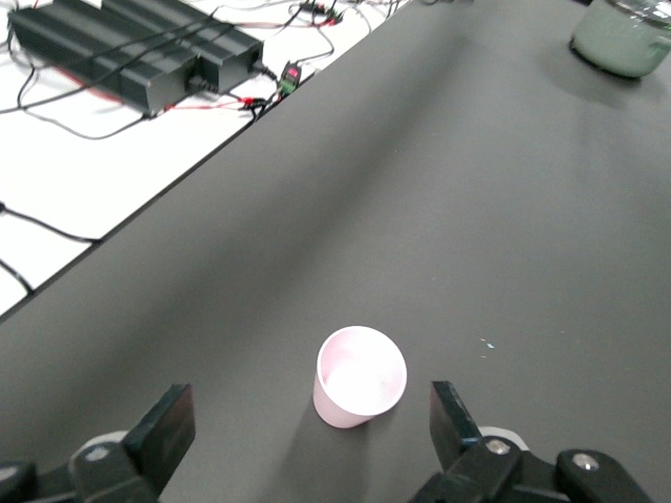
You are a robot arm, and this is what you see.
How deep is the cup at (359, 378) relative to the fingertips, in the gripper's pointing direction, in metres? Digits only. 0.221
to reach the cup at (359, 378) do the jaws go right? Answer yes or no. yes
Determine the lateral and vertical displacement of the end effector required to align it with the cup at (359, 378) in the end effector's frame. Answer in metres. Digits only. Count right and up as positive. 0.029, -0.076
